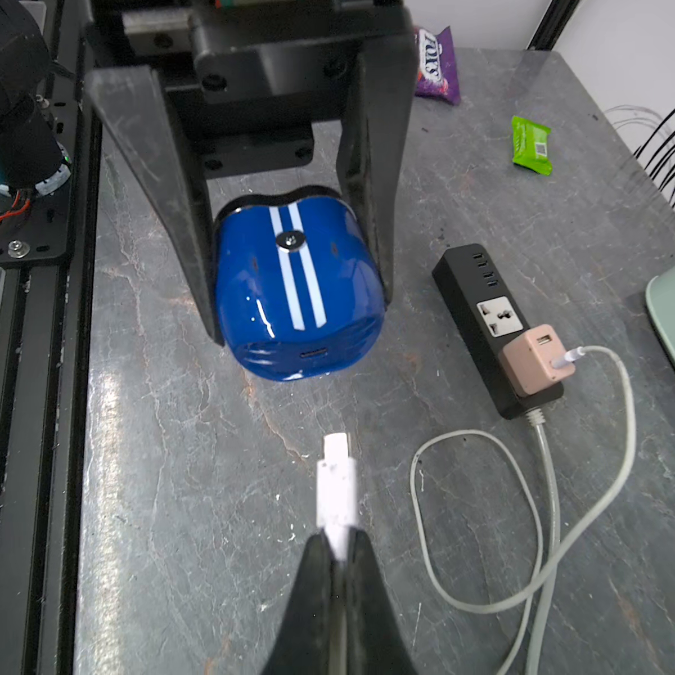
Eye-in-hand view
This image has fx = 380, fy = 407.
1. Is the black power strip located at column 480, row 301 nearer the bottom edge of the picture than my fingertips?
No.
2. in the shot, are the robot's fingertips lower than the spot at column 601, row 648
No.
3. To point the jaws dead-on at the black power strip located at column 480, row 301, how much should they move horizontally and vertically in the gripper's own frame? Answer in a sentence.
It's 0.132 metres to the right and 0.043 metres down in the gripper's frame.
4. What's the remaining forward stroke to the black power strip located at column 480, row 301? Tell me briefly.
Around 0.269 metres to go.
